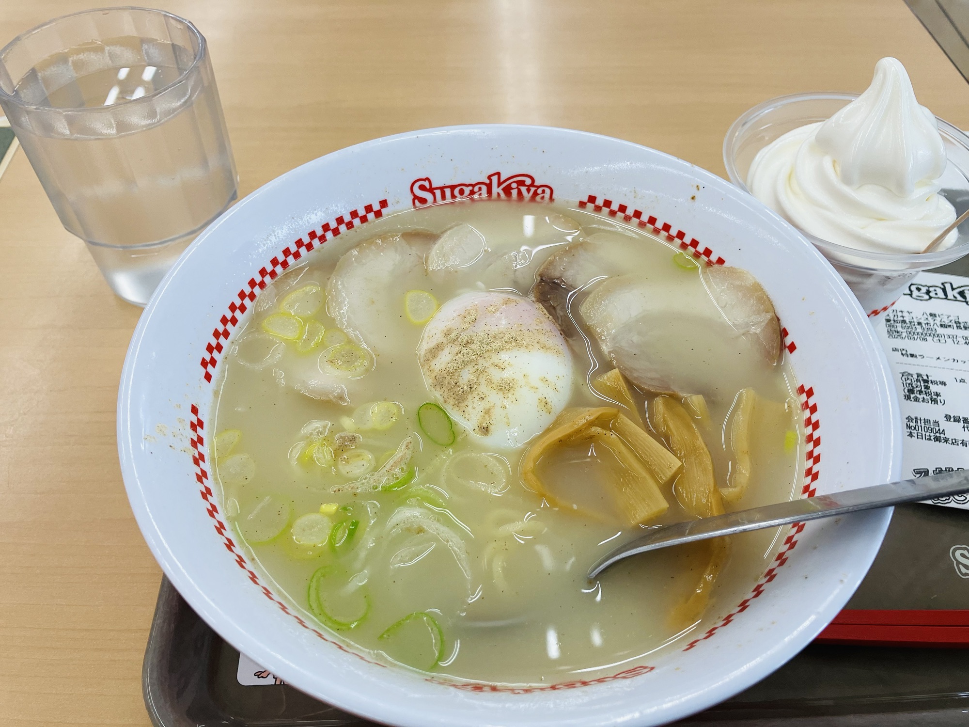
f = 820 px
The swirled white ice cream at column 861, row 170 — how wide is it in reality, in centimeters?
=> About 5.9 cm.
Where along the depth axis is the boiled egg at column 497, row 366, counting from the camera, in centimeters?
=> The boiled egg at column 497, row 366 sits about 23.3 cm away.
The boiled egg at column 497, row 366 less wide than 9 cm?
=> Yes.
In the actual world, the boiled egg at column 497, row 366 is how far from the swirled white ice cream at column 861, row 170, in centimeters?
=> Estimated: 12.4 cm.
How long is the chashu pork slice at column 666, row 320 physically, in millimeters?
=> close to 75 mm
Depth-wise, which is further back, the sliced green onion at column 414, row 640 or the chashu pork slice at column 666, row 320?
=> That's the chashu pork slice.
